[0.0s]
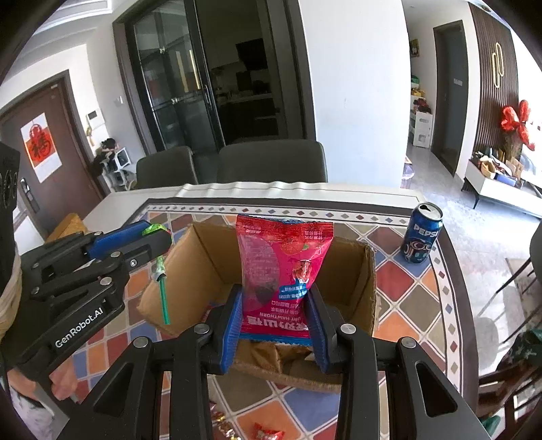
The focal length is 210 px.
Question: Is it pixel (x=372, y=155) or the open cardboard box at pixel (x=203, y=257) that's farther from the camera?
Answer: Pixel (x=372, y=155).

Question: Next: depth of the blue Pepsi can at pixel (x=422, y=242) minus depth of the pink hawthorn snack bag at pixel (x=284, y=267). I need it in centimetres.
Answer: About 18.9 centimeters.

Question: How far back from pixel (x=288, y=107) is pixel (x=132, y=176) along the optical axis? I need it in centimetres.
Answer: About 35.7 centimeters.

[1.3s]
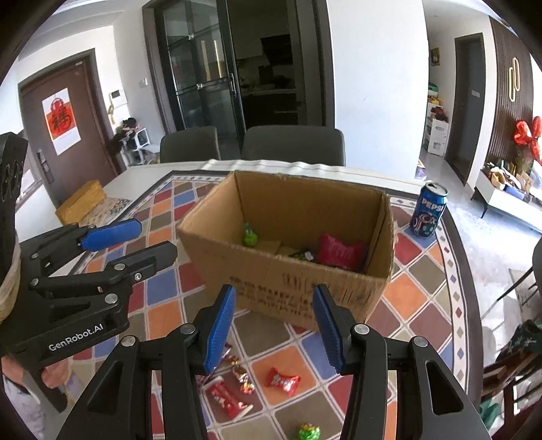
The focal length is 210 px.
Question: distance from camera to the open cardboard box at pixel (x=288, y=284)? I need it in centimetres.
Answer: About 19.6 centimeters.

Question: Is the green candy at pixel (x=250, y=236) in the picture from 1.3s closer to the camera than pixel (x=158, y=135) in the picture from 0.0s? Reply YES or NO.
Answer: YES.

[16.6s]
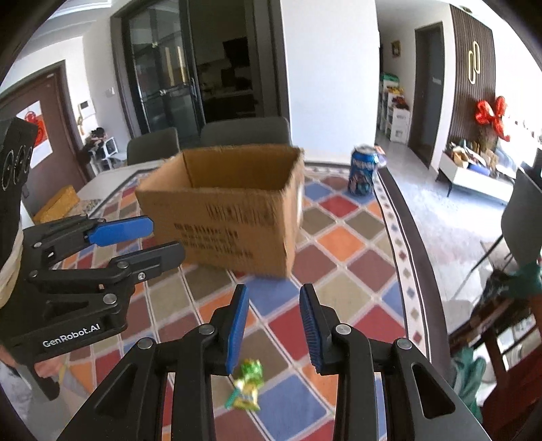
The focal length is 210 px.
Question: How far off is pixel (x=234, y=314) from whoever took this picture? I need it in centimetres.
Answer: About 8.8 centimeters.

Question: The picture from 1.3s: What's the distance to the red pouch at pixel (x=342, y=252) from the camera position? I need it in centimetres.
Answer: About 30.2 centimeters.

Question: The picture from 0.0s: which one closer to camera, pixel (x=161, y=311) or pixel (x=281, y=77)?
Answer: Pixel (x=161, y=311).

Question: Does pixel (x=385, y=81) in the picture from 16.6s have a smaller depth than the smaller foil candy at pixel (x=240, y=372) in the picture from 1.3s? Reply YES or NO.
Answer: NO.

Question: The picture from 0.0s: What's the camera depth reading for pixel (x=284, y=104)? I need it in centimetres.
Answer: About 127.8 centimeters.

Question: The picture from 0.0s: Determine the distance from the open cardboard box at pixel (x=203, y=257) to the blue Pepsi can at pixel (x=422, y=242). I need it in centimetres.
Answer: About 36.5 centimeters.

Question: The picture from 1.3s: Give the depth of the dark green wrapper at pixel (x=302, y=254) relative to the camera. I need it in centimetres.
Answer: About 34.7 centimeters.

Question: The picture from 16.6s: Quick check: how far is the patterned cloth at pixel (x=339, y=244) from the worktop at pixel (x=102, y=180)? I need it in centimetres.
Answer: About 114.7 centimeters.

